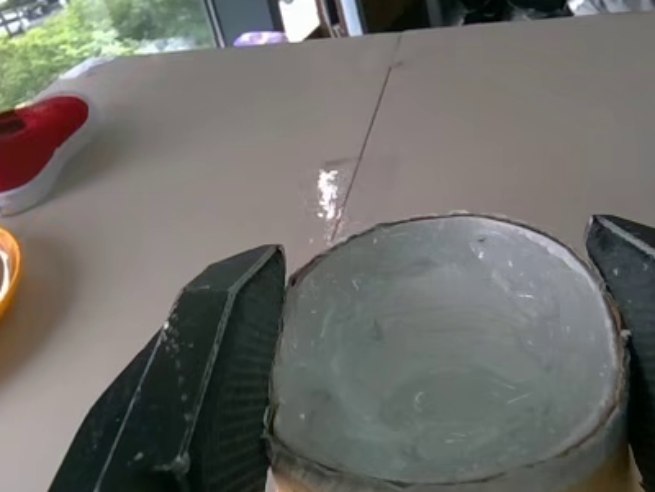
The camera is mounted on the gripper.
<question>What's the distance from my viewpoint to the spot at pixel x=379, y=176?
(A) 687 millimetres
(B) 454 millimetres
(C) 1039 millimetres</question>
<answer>B</answer>
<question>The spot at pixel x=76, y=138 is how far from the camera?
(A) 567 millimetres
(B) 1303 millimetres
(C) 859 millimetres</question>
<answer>A</answer>
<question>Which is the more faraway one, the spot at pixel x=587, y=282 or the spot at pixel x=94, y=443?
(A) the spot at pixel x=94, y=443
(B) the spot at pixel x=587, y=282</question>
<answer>B</answer>
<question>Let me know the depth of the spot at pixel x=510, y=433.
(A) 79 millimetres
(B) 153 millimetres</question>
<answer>A</answer>
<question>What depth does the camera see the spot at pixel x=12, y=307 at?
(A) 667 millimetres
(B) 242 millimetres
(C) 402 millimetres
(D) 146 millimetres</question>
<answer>C</answer>
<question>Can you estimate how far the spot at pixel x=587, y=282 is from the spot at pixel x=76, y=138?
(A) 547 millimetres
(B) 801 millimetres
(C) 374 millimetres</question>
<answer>A</answer>
